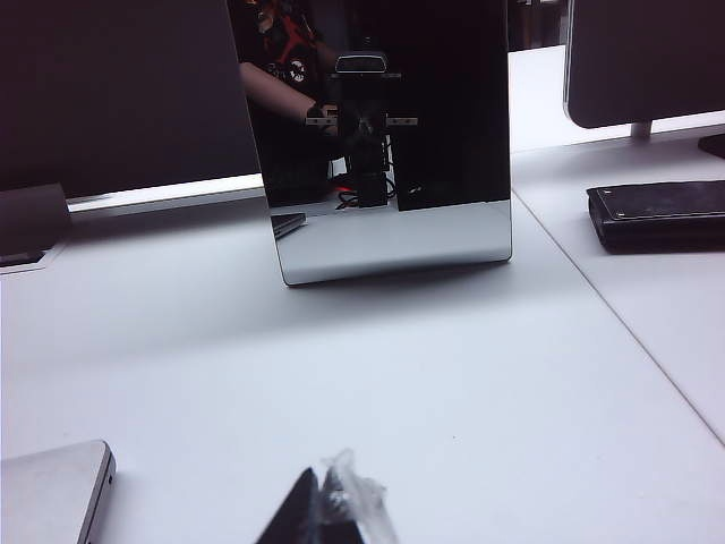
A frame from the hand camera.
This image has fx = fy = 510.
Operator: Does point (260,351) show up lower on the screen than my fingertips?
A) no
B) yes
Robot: A
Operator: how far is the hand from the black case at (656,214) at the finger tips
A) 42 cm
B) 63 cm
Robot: A
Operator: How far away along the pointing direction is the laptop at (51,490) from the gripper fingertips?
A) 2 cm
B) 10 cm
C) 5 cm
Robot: B
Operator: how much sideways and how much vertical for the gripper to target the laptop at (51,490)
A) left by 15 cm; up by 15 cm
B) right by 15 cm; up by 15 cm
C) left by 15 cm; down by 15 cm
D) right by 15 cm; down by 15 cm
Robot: C
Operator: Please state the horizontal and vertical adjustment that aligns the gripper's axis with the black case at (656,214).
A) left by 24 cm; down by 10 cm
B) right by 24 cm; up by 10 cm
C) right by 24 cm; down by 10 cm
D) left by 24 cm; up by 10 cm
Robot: C
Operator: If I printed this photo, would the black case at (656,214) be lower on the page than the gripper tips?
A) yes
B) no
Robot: B
